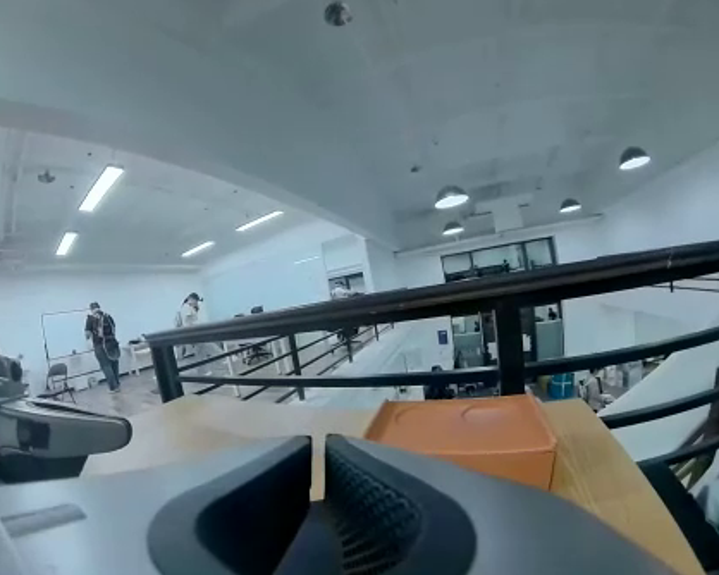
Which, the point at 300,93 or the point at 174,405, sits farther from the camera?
the point at 300,93

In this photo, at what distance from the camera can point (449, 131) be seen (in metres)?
3.698

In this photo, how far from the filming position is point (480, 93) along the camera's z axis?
2.959 meters

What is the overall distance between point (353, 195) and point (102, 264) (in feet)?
16.965

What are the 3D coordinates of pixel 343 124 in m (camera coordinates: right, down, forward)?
(-0.173, -2.235, 3.297)

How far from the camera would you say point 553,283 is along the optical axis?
1.759 feet

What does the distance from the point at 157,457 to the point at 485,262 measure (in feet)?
23.869

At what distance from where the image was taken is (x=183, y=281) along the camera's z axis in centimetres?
520.1

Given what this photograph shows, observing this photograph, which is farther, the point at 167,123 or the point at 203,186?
the point at 203,186

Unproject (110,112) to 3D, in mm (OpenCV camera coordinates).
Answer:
(-1297, -1004, 893)

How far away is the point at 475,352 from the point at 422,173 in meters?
4.683

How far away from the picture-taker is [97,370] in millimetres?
3477

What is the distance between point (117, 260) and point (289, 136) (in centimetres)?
471.9

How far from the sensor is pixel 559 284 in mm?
532

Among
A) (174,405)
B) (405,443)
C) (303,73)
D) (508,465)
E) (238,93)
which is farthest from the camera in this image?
(303,73)

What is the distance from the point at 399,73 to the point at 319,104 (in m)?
1.022

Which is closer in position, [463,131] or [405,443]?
[405,443]

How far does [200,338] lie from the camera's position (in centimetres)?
93.6

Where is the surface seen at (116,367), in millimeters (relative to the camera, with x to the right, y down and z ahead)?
(-4492, 1436, 3444)

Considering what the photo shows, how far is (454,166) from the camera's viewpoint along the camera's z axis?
183.37 inches

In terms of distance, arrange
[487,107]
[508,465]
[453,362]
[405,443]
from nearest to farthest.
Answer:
[508,465] < [405,443] < [487,107] < [453,362]

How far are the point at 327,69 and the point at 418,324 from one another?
568.8 cm

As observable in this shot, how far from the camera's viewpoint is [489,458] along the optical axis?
258mm
